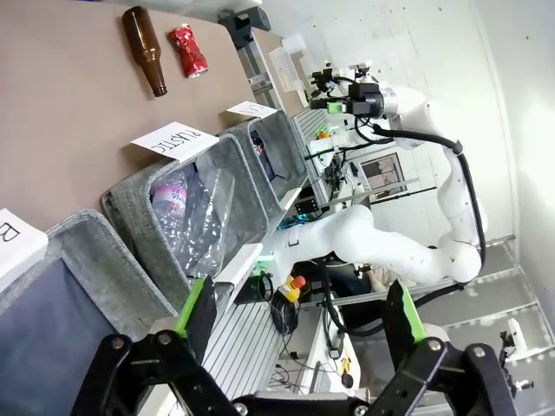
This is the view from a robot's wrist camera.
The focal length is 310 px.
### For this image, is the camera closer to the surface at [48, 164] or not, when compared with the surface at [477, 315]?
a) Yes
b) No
a

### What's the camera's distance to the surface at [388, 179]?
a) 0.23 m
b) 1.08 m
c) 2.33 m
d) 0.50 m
c

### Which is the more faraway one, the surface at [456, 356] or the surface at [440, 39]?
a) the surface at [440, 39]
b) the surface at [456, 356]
a

